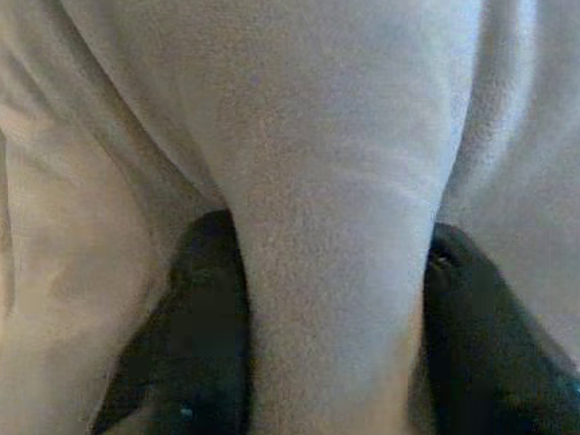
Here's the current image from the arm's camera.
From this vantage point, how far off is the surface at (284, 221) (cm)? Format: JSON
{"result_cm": 6.9}
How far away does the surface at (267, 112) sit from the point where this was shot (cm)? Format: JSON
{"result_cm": 7.3}
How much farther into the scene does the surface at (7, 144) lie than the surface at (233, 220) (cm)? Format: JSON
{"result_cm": 3.4}
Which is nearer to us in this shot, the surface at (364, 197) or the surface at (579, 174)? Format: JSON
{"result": "surface at (364, 197)"}
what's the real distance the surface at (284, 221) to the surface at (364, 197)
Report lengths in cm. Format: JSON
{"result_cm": 1.1}
